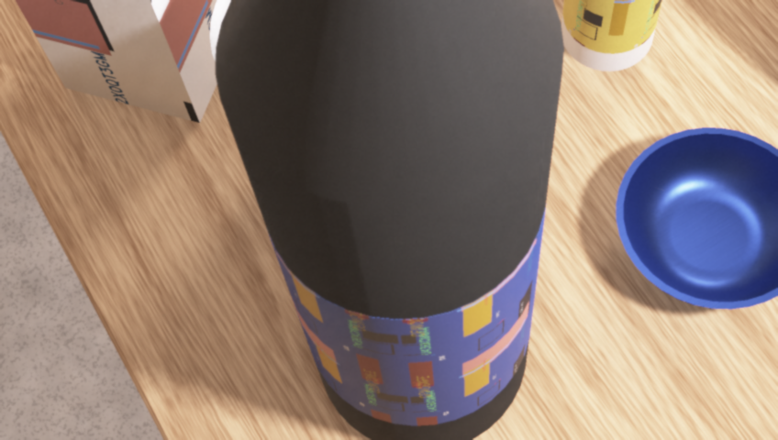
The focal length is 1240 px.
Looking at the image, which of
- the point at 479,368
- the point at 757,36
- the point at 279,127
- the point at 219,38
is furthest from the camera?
the point at 757,36

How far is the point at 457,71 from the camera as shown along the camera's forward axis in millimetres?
277

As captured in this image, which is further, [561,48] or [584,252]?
[584,252]

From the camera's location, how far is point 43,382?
58.19 inches

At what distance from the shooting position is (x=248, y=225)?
0.553 metres

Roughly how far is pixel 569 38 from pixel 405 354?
23.1 centimetres

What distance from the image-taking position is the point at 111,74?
0.559m

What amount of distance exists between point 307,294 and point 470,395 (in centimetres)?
9.8

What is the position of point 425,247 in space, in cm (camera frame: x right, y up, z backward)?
(0.9, -0.7, -31.9)

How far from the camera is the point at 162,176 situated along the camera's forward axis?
1.857 feet

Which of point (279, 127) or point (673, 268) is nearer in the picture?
point (279, 127)

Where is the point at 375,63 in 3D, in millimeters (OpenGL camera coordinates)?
(-3, 34, -271)

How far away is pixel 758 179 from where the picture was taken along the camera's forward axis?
1.754ft

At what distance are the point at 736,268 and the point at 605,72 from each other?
4.37 inches

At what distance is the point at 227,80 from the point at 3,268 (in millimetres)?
1319

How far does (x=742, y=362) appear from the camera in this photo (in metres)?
0.513

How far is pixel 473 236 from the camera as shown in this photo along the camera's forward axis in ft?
1.059
